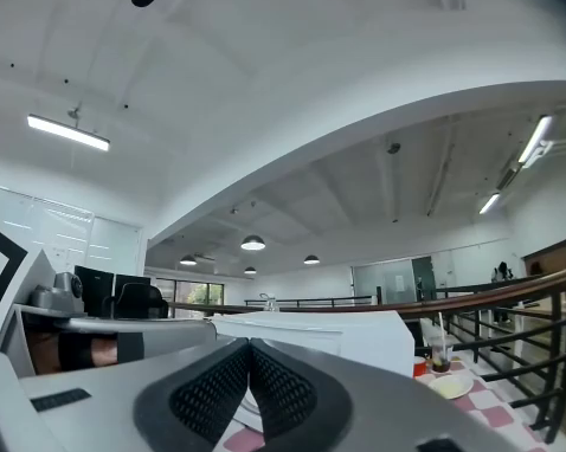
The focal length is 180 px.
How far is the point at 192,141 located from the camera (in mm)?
2860

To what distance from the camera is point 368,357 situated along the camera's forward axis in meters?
0.188

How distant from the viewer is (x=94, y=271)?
90.6 centimetres

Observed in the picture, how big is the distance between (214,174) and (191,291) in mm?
4834

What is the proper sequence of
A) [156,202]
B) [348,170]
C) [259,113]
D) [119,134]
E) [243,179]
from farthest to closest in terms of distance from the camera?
[348,170]
[156,202]
[119,134]
[259,113]
[243,179]

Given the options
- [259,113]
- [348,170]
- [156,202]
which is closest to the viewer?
[259,113]

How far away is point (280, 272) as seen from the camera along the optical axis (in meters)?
6.677

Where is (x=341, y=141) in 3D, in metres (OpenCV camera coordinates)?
(0.452, -0.646, 1.329)

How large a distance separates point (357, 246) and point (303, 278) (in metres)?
2.175

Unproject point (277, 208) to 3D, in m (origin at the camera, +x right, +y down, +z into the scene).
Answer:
(-0.139, -0.469, 4.893)

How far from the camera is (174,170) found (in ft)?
9.718

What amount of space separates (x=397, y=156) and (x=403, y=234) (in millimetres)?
3132

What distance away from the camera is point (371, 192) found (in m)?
4.407

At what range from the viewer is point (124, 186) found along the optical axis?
2.668 metres

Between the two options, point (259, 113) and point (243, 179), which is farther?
point (259, 113)

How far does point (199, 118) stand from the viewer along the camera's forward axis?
8.412ft

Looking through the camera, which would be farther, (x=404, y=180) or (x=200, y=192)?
(x=404, y=180)

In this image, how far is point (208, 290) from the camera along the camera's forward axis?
554.3 centimetres

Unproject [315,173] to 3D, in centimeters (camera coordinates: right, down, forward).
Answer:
(68.8, -110.3, 377.1)

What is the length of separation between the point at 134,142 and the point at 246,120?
2.266 meters

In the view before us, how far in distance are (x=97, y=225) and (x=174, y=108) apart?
2354mm

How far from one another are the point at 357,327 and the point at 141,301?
55.37 inches
